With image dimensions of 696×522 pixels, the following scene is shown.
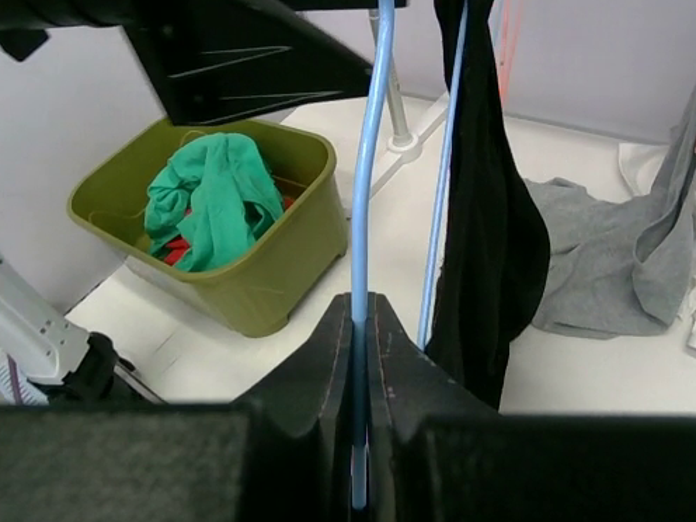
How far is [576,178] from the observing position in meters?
0.808

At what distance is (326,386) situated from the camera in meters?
0.083

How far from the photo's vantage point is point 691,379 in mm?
577

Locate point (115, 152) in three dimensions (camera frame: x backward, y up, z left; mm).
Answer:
(-859, 171, 364)

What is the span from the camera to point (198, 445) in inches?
1.30

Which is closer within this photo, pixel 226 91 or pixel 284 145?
pixel 226 91

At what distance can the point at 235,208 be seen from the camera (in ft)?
2.287

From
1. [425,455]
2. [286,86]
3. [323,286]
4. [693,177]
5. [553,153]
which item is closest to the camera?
[425,455]

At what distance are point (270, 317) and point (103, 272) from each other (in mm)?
432

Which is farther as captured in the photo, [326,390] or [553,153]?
[553,153]

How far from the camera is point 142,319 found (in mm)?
852

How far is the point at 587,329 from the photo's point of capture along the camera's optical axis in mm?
640

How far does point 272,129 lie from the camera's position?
0.805 metres

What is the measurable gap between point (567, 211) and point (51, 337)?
65.7 centimetres

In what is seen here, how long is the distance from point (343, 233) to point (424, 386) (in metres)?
0.713

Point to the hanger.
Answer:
(364,246)

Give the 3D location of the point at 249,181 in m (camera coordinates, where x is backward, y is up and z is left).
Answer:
(-0.732, 0.106, 0.132)

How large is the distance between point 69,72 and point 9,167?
0.557 feet
